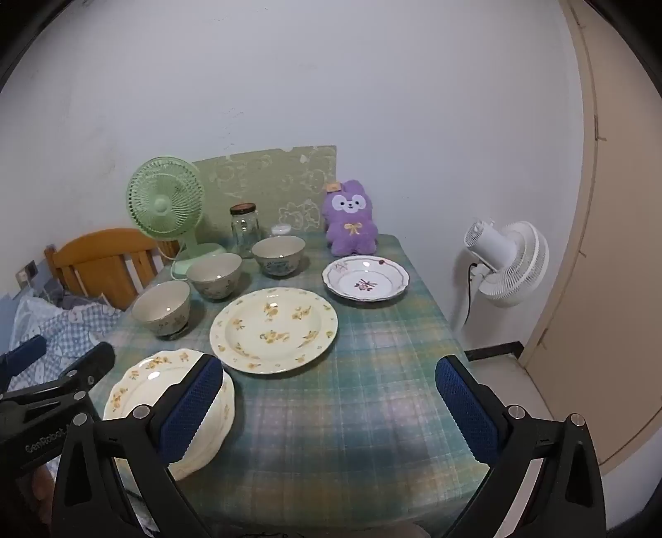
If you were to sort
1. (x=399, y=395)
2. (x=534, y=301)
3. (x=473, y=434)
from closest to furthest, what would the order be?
(x=473, y=434) → (x=399, y=395) → (x=534, y=301)

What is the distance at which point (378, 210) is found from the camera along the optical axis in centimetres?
75.9

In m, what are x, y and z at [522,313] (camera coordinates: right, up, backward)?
(0.992, -0.155, -1.030)

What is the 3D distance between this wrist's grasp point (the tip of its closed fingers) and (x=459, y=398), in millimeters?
68

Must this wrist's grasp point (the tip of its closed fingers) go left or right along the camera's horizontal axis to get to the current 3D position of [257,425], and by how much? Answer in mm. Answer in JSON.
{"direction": "left", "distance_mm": 92}

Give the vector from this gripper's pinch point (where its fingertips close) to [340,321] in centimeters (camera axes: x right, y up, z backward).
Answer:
(1.8, -3.0, -31.7)

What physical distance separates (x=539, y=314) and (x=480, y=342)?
0.393 metres

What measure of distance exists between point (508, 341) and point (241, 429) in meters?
1.416

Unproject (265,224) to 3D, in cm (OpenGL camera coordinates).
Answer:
(-20.2, 18.5, -77.2)

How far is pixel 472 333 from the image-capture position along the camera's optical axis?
1089mm

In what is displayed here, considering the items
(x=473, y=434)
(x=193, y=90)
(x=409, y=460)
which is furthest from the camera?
(x=193, y=90)

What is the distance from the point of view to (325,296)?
0.513 meters

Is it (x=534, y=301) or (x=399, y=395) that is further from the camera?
(x=534, y=301)

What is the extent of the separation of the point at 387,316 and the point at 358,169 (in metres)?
0.460

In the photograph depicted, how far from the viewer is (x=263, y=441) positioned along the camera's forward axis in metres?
0.256

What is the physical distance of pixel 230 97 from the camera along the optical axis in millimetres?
549

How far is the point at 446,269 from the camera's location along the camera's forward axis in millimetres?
879

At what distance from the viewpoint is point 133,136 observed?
0.556 metres

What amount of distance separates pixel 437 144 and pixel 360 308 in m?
0.571

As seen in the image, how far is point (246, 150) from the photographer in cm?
64.5

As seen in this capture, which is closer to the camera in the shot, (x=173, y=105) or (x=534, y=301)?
(x=173, y=105)

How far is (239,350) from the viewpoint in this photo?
366mm

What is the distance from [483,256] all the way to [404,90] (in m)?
0.540

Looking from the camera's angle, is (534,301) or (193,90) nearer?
(193,90)

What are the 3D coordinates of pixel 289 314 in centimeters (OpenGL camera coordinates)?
(-7.3, -5.5, -45.2)

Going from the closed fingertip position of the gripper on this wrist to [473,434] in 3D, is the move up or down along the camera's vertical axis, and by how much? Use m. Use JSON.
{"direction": "down", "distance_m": 0.017}

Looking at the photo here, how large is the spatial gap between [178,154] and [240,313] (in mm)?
589
